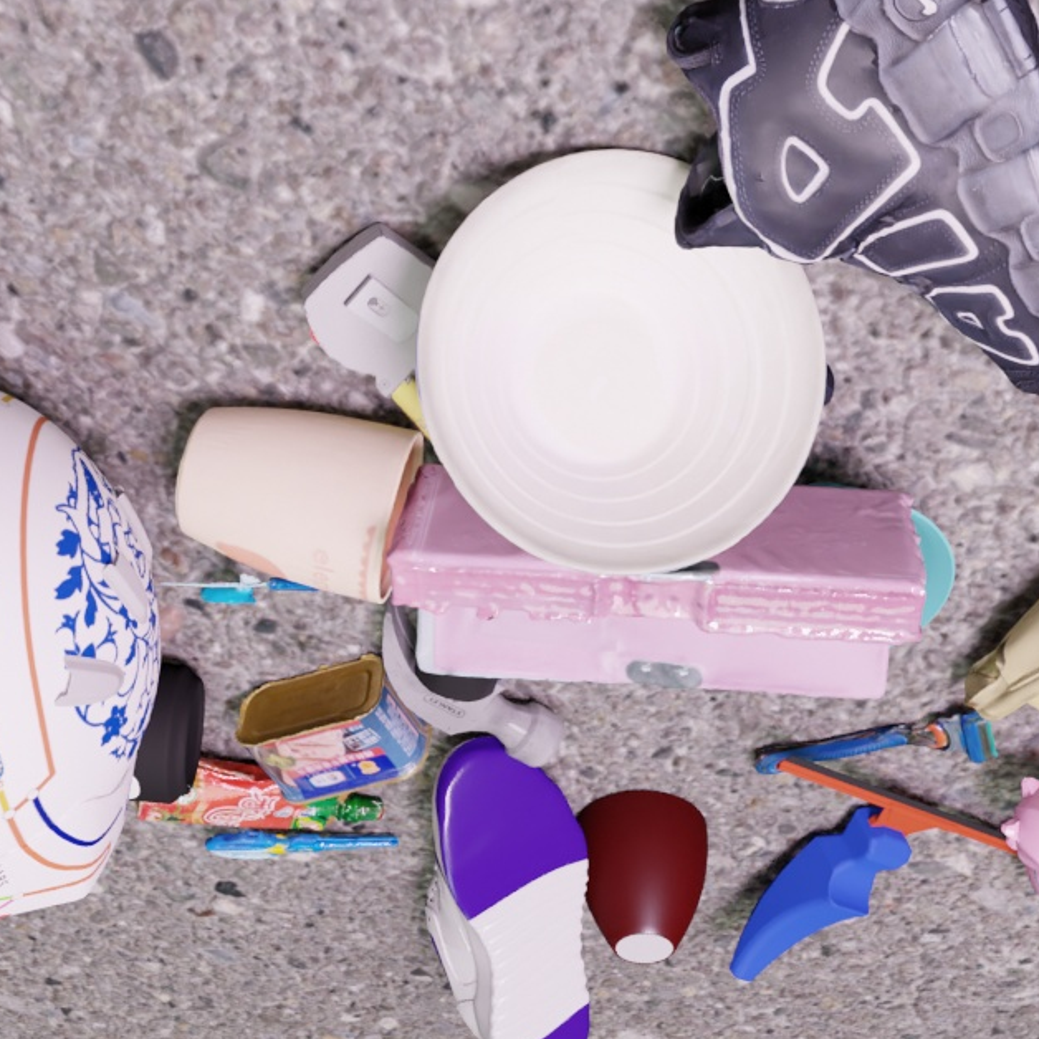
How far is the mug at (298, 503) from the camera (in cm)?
74.1
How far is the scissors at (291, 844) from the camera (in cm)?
99.8
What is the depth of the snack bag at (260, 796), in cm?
95.6
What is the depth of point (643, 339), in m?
0.62
